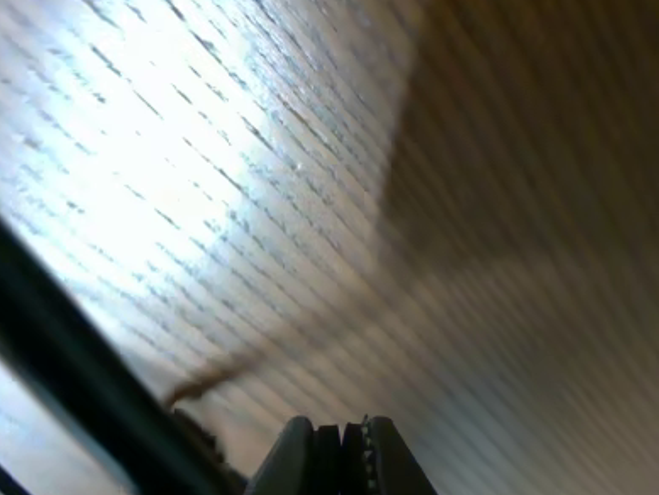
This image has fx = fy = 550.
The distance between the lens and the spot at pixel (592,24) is 84 mm.
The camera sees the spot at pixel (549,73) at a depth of 89 mm.
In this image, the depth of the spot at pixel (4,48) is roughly 91 mm.
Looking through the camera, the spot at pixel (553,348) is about 133 mm away.
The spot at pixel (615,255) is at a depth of 113 mm.
